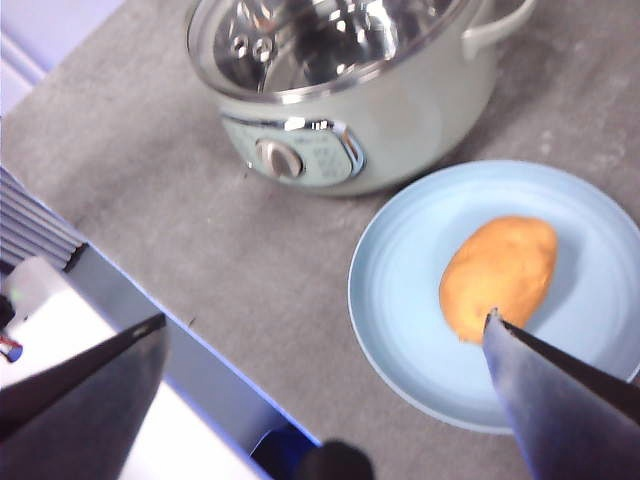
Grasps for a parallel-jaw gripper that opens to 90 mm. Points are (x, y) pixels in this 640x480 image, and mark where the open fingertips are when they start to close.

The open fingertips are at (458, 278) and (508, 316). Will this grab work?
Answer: No

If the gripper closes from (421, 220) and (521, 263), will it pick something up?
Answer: No

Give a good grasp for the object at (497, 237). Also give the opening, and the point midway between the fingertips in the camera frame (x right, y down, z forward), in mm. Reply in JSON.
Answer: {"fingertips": [[448, 249], [554, 319]], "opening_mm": 81, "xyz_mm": [113, 29, 302]}

